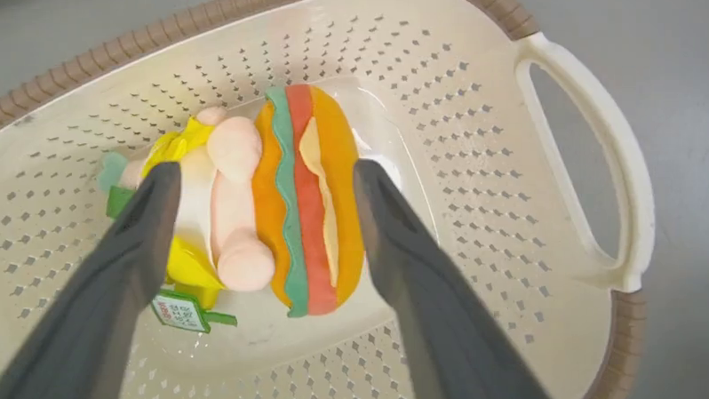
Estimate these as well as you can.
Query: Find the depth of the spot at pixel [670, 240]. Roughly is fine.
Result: Somewhere near 39cm.
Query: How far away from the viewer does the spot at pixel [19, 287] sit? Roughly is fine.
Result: It's 22cm away.
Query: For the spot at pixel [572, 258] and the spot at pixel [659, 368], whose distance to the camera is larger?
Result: Looks like the spot at pixel [659, 368].
